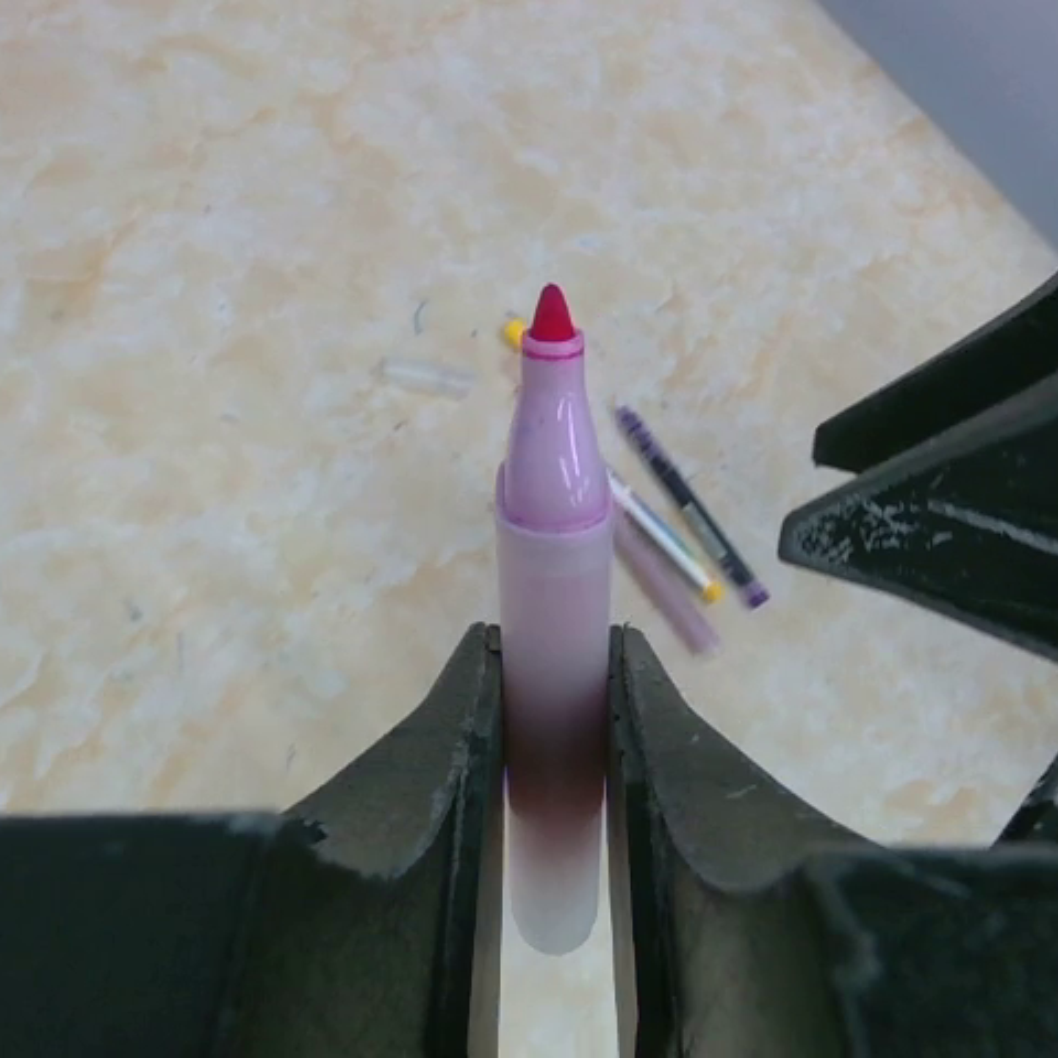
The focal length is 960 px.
(1) How wide must the gripper open to fit around the pink pen near (554, 474)?
a) 2.8 cm
b) 1.3 cm
Solution: b) 1.3 cm
(2) How far is it from the pink pen near (554, 474) over to the white pen near (638, 512)?
a) 20.8 cm
b) 13.0 cm
c) 33.3 cm
d) 53.3 cm
Solution: c) 33.3 cm
(3) Farther one, the pink pen near (554, 474) or the white pen near (638, 512)?
a) the pink pen
b) the white pen
Solution: b) the white pen
